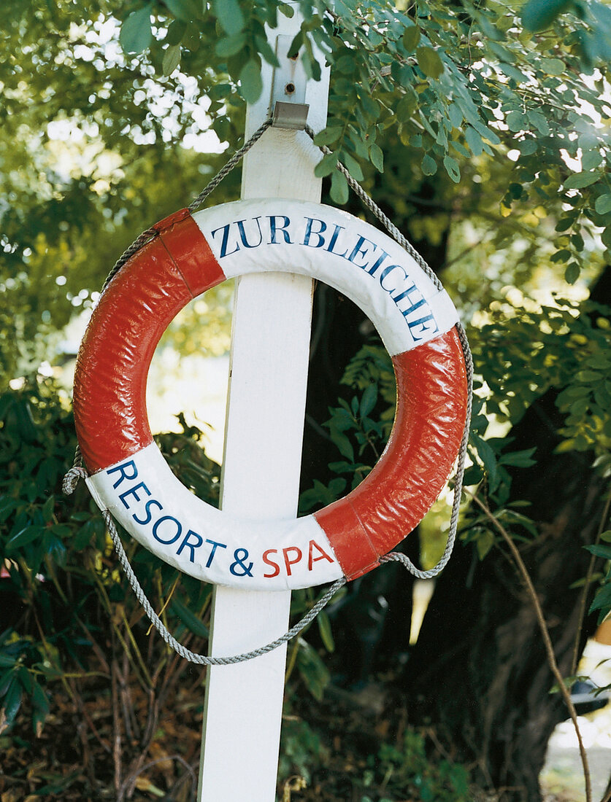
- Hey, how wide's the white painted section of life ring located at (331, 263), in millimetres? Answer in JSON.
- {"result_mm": 125}
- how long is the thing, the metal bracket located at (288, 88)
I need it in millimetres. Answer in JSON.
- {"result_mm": 165}
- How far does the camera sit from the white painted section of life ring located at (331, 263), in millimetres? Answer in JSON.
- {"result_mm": 2006}
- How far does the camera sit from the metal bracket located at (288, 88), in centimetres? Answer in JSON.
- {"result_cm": 197.7}
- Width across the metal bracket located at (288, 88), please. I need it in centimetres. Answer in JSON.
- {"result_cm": 6.0}
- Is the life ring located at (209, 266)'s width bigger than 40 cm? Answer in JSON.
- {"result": true}
